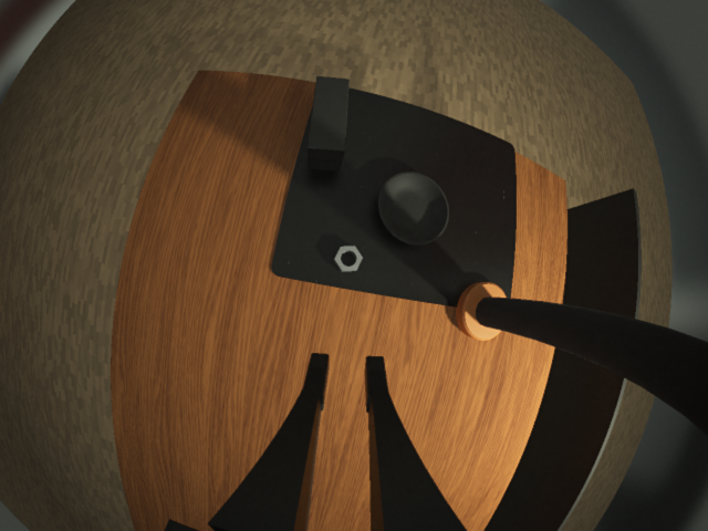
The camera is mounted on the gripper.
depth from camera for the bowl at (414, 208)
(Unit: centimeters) approximately 39.0cm
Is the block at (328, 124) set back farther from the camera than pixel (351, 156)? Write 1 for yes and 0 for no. 0
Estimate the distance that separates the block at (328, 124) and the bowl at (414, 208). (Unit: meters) approximately 0.170m
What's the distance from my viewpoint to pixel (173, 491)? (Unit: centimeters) approximately 29.5cm
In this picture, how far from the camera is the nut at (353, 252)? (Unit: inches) approximately 14.2in
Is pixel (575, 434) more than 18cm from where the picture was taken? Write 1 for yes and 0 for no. 1
